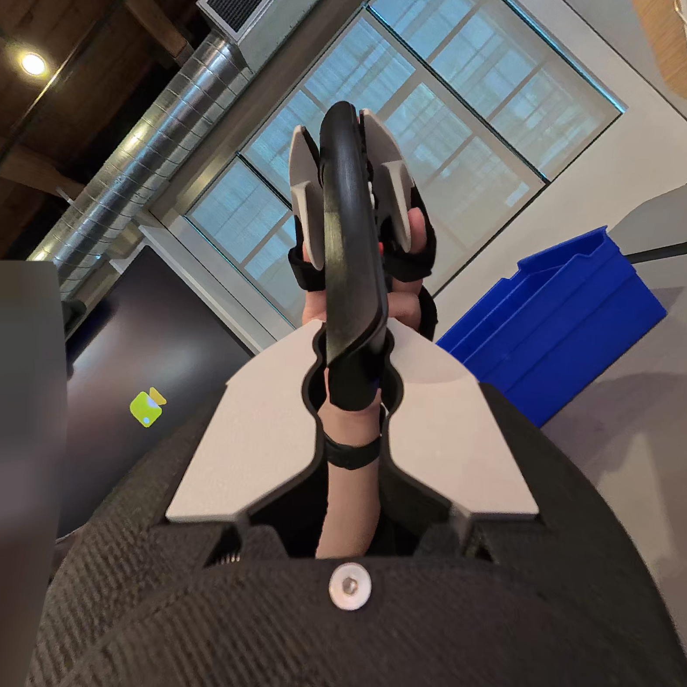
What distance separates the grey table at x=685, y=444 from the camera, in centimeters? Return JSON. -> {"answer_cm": 20.8}
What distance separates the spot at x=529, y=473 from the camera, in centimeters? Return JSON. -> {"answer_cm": 7.0}
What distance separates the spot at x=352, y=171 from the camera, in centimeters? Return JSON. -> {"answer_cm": 12.9}
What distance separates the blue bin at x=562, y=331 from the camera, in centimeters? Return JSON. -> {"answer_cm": 32.1}
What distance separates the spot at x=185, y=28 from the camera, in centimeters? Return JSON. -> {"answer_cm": 253.3}
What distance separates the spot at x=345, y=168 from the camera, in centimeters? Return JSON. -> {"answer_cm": 13.1}
